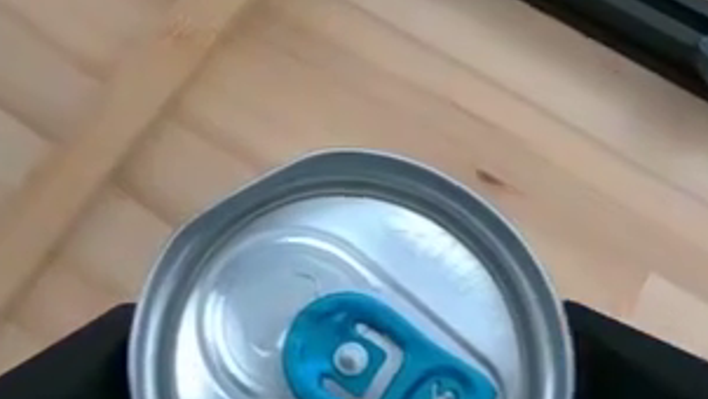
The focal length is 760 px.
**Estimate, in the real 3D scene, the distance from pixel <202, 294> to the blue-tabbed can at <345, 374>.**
~1.9cm.

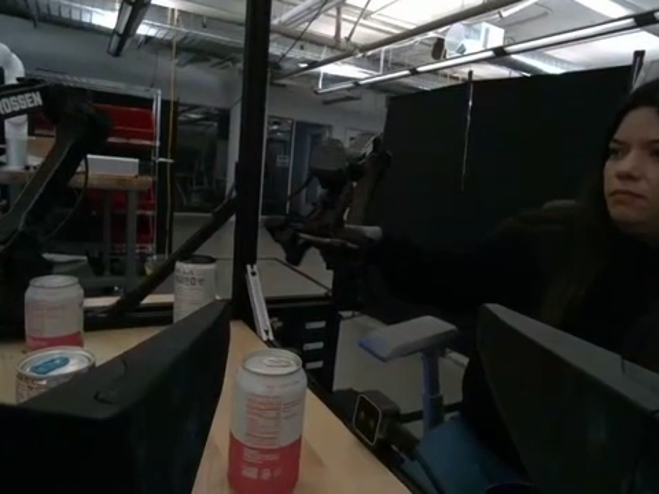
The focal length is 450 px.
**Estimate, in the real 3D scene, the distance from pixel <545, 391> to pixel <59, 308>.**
~60.3cm.

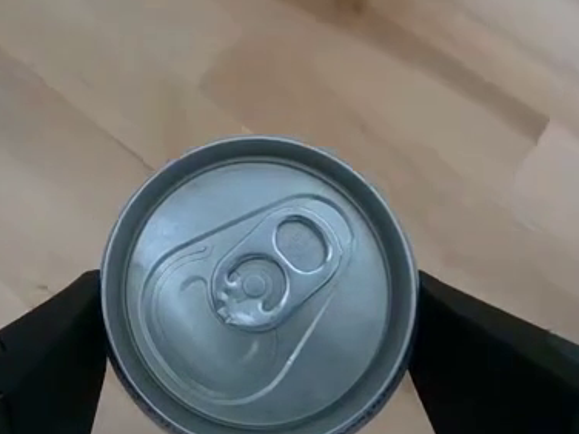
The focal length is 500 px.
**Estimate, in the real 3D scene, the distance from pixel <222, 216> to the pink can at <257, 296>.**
~1.7cm.

